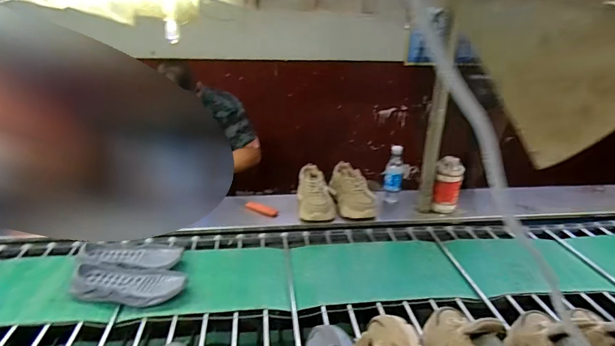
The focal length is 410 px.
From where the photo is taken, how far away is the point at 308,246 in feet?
4.195

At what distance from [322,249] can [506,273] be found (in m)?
0.524

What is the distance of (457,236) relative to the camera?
4.483 feet

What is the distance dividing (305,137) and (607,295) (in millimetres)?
1917

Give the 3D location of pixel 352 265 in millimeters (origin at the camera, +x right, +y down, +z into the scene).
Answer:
(125, 260, 1159)

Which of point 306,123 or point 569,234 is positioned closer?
point 569,234

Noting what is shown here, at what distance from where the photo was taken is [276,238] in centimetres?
131.1

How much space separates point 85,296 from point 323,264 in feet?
1.986

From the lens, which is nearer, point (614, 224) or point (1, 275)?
point (1, 275)

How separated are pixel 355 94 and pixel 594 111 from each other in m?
2.421

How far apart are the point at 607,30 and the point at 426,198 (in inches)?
45.51

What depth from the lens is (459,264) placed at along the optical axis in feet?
3.991

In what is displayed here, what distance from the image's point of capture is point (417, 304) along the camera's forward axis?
103.4 centimetres

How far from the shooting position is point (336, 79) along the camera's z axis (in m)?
2.644

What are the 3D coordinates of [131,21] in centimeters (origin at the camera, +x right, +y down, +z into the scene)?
(-50.0, -43.0, 117.8)

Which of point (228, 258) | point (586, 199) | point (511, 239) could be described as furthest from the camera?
point (586, 199)

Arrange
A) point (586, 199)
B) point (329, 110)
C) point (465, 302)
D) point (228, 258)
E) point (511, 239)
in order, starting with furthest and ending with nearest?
point (329, 110)
point (586, 199)
point (511, 239)
point (228, 258)
point (465, 302)

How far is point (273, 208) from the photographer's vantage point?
136.8cm

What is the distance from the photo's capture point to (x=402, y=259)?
1.214 m

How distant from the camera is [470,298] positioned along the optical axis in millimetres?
1051

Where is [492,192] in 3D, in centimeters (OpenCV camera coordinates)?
(72.1, 7.8, 161.5)

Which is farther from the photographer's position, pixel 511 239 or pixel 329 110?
pixel 329 110

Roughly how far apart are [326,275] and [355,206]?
0.303m
